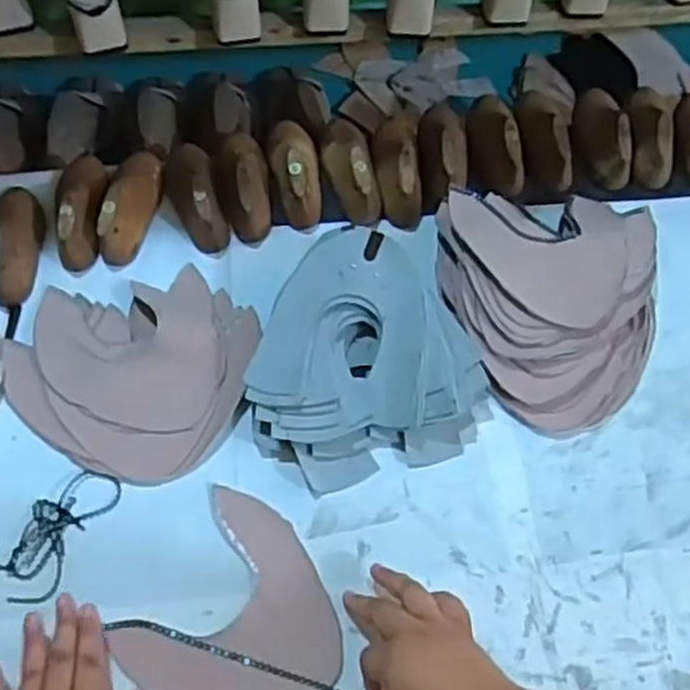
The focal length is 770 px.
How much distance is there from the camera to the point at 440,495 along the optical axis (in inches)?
26.36

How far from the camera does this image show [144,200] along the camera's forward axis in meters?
0.785

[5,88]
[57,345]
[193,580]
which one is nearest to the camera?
[193,580]

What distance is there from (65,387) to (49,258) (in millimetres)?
156

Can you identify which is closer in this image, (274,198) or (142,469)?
(142,469)

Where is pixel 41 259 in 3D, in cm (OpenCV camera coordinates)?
(-31.0, -8.7, 78.0)

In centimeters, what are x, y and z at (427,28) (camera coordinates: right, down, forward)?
(8.3, -31.9, 77.2)

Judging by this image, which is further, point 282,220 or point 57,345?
point 282,220

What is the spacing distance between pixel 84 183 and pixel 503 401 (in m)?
0.467

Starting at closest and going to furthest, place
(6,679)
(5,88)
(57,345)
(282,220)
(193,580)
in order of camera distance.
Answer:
(6,679)
(193,580)
(57,345)
(282,220)
(5,88)

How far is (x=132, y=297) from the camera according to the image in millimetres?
755

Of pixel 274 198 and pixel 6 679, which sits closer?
pixel 6 679

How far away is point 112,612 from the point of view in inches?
24.31

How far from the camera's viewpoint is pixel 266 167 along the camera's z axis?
81.1 cm

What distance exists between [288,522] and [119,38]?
490 mm

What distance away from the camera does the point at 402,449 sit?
683 millimetres

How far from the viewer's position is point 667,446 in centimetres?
69.7

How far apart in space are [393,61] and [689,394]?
63.6cm

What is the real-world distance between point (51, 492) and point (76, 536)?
4.6cm

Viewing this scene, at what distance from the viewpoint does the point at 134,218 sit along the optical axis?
30.38 inches

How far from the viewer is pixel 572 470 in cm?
68.4

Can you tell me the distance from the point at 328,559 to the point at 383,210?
0.364 meters

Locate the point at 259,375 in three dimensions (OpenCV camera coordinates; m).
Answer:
(-0.074, 0.026, 0.673)
